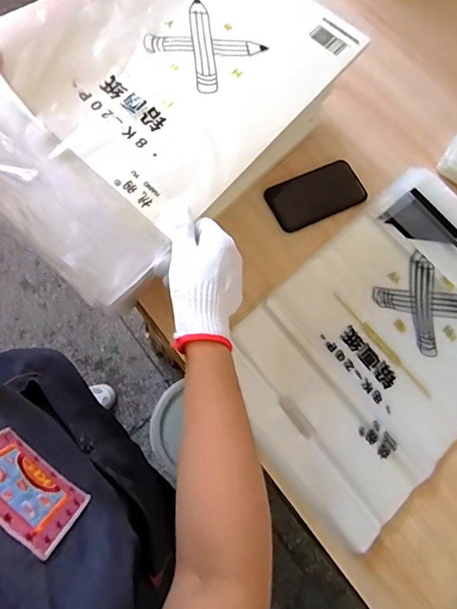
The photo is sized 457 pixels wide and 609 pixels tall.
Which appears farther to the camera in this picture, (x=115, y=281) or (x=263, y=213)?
(x=263, y=213)

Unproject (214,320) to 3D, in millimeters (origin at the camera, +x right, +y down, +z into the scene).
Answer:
(-14, 8, 408)

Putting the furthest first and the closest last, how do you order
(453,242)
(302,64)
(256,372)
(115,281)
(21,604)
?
(453,242) > (256,372) > (302,64) > (115,281) > (21,604)

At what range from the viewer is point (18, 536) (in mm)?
270

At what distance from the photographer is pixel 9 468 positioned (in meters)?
0.306

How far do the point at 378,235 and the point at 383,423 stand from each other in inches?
9.90

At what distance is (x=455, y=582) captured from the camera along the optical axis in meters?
0.588

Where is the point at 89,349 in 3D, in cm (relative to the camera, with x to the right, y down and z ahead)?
(-41.2, 11.4, 133.9)

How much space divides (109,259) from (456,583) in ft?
1.770

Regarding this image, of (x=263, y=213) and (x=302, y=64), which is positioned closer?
(x=302, y=64)

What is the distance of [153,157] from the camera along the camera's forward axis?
455mm

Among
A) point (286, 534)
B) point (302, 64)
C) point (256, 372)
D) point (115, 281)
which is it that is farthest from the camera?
point (286, 534)

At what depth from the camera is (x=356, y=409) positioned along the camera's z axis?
24.09 inches

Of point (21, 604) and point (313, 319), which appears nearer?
point (21, 604)

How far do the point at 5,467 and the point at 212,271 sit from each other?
218mm

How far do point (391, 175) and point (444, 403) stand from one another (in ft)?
1.089

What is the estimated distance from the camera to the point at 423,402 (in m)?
0.625

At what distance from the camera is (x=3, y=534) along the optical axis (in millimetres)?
266

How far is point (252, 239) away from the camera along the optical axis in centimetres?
64.8

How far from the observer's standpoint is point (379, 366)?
0.631 metres

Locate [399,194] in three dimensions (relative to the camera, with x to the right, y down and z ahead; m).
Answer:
(0.255, -0.175, 0.689)

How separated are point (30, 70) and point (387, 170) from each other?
1.720 feet

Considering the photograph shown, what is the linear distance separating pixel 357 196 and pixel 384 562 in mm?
468
